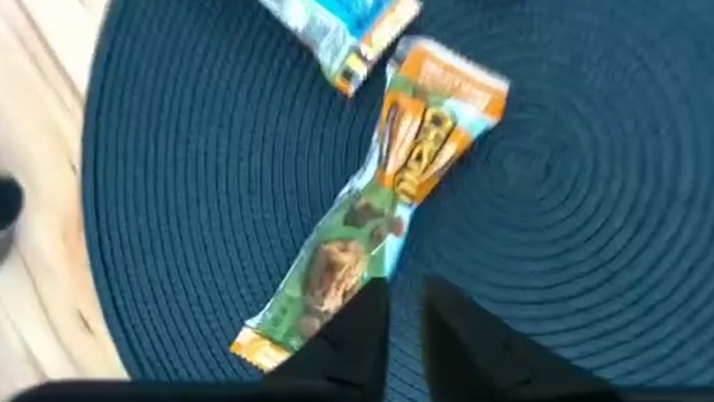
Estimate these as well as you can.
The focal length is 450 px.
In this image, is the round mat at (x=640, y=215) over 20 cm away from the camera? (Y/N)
N.
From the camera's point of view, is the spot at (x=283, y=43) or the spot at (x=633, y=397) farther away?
The spot at (x=283, y=43).
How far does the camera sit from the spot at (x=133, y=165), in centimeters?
20.6 cm.
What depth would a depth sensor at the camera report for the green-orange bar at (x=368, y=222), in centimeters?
17.1 cm.
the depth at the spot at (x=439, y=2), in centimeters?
17.7 cm.
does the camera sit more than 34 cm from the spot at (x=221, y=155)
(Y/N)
N.
